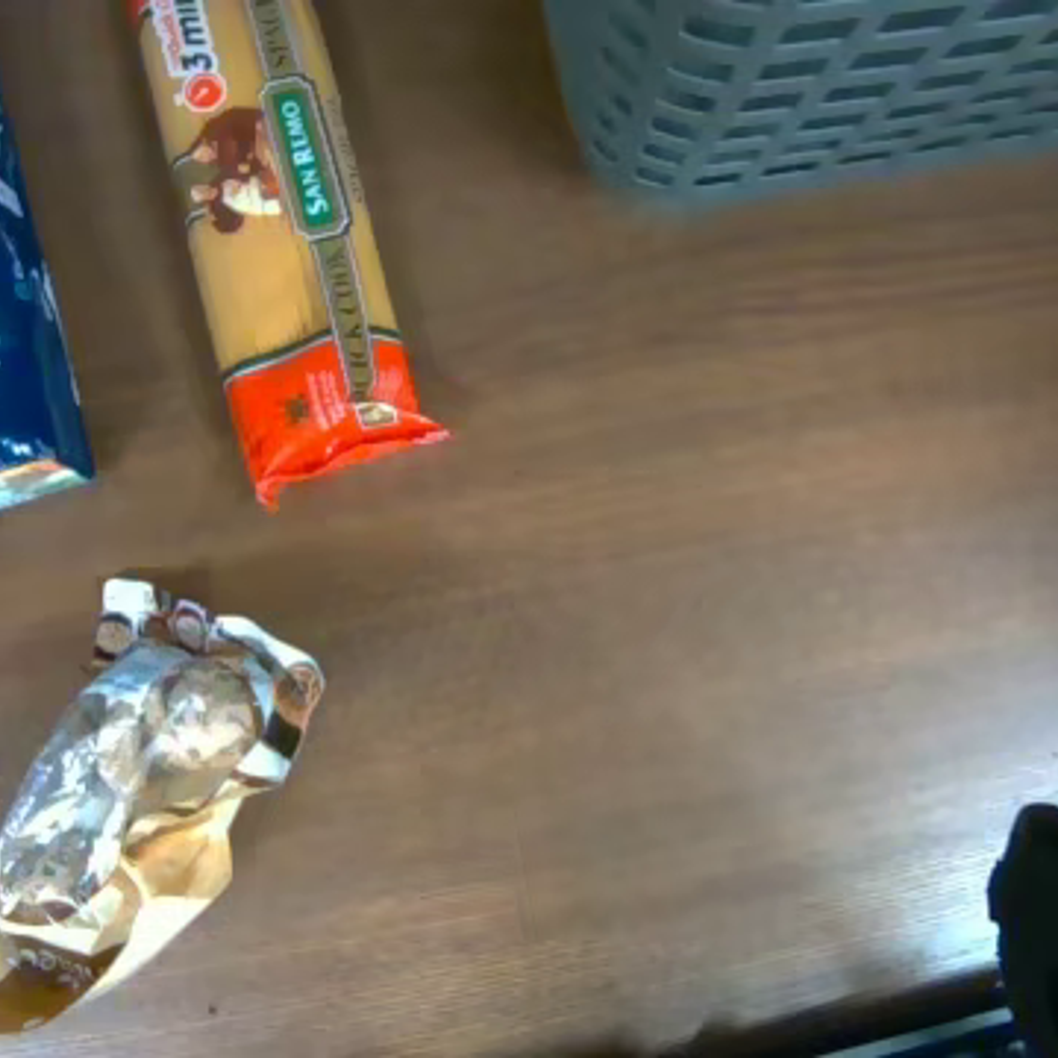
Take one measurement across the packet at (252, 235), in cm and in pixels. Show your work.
True size ≈ 8.0 cm
Edges: (191, 254), (362, 201)
Size in the image = √((362 - 191)² + (254 - 201)²) = 179 px
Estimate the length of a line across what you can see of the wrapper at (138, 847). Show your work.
True size ≈ 8.9 cm
Edges: (22, 784), (218, 891)
Size in the image = √((218 - 22)² + (891 - 784)²) = 223 px
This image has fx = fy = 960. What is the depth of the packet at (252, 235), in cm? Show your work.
Distance = focal length · true size / size in the image = 960 · 8.0 / 179 = 42.9 cm
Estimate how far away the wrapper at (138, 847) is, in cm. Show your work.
Distance = focal length · true size / size in the image = 960 · 8.9 / 223 = 38.3 cm
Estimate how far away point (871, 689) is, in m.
0.446
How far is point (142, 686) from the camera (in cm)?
37.9
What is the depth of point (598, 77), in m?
0.390
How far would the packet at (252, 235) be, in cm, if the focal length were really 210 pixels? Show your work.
Distance = focal length · true size / size in the image = 210 · 8.0 / 179 = 9.4 cm
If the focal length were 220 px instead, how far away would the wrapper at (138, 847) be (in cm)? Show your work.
Distance = focal length · true size / size in the image = 220 · 8.9 / 223 = 8.8 cm
